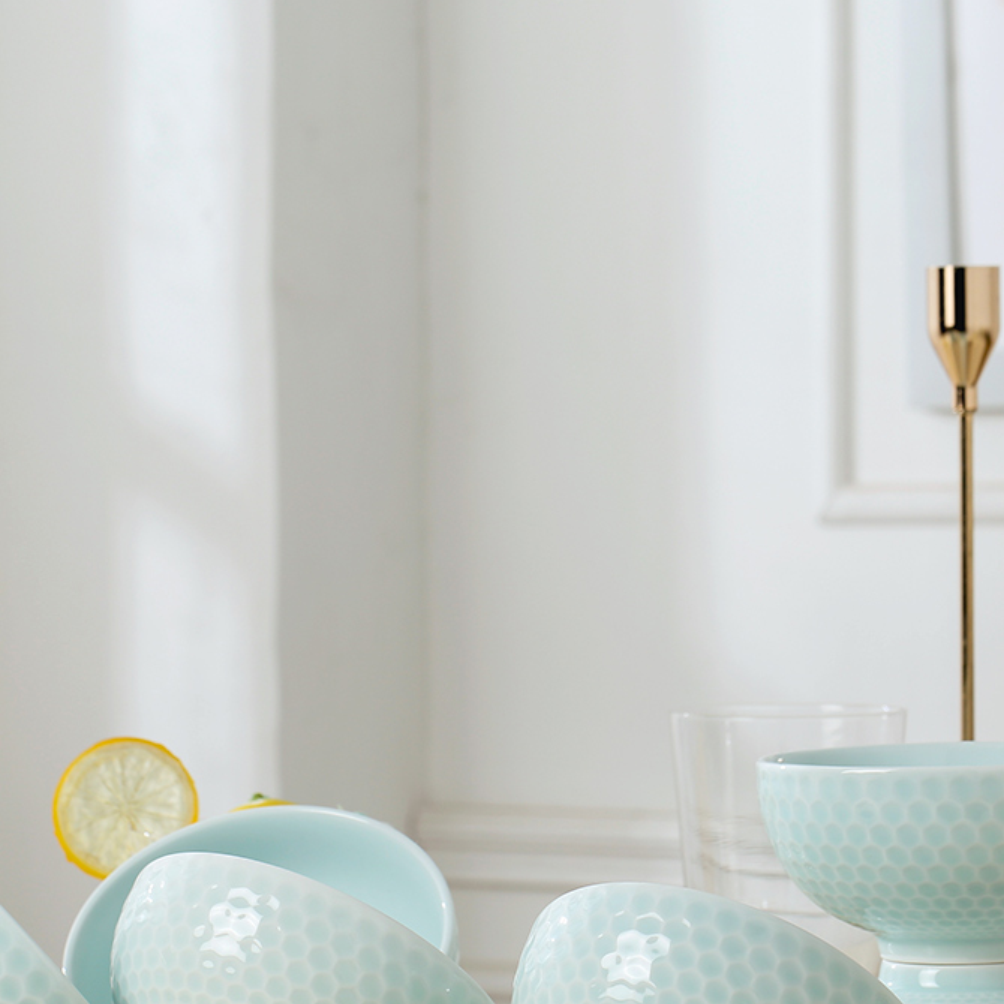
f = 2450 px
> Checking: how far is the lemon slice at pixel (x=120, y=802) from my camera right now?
Around 88.1 centimetres.
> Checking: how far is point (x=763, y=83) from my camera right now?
Around 120.5 centimetres.
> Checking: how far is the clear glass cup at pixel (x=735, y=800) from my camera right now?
Around 79.1 centimetres.
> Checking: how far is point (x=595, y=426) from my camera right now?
Around 124.5 centimetres.
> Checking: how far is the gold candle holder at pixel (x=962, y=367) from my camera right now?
Around 93.6 centimetres.
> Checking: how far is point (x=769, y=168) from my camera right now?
Around 120.7 centimetres.
